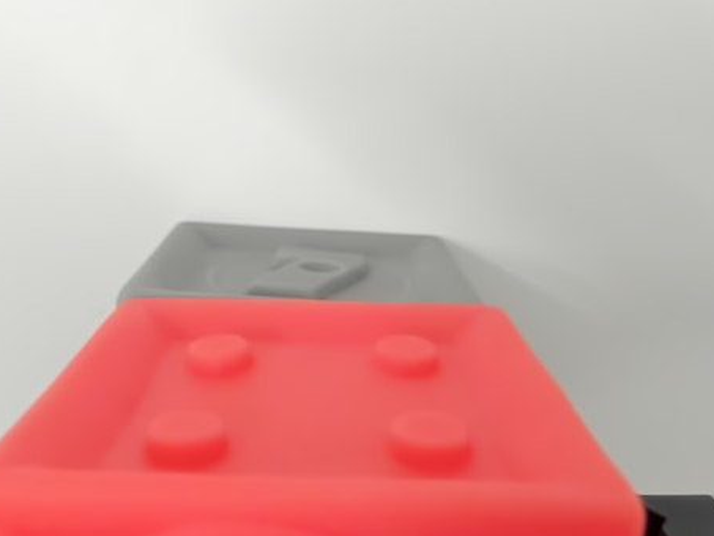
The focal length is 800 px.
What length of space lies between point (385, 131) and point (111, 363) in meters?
0.09

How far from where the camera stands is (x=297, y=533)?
0.209 feet

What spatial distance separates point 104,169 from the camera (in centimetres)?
15.9

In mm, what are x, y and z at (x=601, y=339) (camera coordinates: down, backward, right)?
(15, -171, 51)

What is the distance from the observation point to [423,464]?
72mm

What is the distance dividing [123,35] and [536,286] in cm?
9.6

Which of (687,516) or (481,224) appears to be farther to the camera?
(481,224)

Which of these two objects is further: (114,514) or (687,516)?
(687,516)

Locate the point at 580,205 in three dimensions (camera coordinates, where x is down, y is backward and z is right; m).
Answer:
(-0.012, -0.164, 0.045)

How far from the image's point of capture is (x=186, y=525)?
0.208 feet

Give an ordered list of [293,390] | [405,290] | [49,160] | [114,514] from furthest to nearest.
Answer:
[49,160] → [405,290] → [293,390] → [114,514]

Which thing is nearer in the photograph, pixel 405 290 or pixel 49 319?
pixel 405 290

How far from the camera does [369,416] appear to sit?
0.08 meters

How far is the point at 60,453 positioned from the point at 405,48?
0.363 ft

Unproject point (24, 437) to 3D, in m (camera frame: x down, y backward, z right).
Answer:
(0.015, -0.069, -0.029)

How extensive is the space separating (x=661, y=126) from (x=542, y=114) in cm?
2.3

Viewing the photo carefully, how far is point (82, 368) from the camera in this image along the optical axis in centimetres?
8.3

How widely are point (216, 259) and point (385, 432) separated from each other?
7.7cm

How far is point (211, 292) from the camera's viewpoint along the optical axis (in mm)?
123

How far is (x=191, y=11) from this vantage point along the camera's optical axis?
6.01 inches

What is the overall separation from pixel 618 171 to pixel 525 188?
18 millimetres

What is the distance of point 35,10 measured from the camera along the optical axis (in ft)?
0.50

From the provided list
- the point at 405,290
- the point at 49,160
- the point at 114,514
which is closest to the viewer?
the point at 114,514
